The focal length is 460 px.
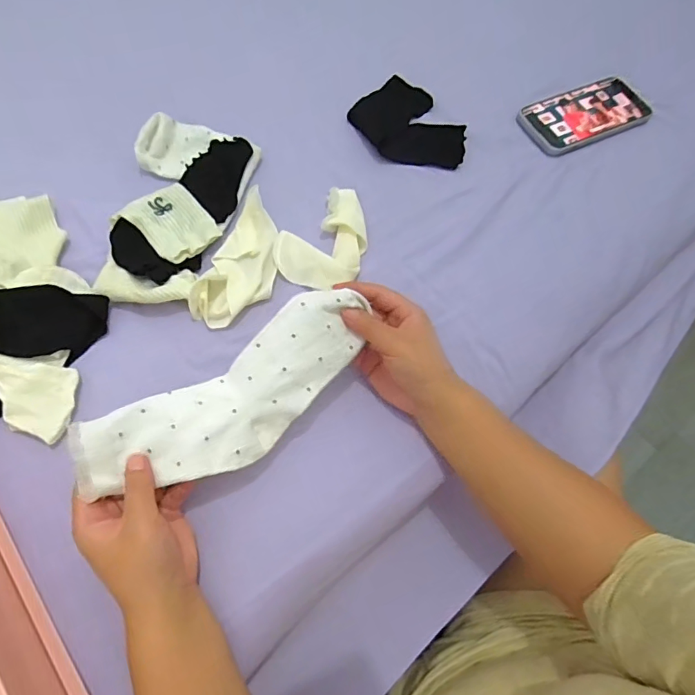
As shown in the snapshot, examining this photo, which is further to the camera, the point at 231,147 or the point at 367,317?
the point at 231,147

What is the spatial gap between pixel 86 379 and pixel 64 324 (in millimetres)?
55

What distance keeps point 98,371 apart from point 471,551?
393mm

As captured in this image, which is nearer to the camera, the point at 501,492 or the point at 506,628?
the point at 501,492

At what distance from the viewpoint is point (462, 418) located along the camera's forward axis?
376 mm

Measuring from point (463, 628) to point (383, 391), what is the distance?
0.29m

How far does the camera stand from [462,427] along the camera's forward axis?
1.237 ft

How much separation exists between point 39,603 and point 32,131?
532 millimetres

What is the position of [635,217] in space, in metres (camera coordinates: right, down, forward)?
(0.308, -0.139, 0.489)

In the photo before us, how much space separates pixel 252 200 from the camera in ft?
1.55

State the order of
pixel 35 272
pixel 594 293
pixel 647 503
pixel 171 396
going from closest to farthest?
pixel 171 396 → pixel 35 272 → pixel 594 293 → pixel 647 503

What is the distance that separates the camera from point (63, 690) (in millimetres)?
311

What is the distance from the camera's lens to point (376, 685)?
0.42 metres

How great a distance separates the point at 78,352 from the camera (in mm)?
414

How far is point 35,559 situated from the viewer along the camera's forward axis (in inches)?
13.87

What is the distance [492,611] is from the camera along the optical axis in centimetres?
47.7

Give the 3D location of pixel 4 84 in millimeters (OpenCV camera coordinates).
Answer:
(-443, -339, 589)

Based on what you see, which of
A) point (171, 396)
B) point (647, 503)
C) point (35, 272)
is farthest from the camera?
point (647, 503)

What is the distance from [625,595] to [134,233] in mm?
513

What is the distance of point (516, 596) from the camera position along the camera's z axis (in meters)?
0.47

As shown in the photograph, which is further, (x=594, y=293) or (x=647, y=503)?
(x=647, y=503)

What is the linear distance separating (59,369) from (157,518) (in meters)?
0.17

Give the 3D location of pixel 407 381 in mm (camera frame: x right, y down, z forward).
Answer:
(50, 28, 379)
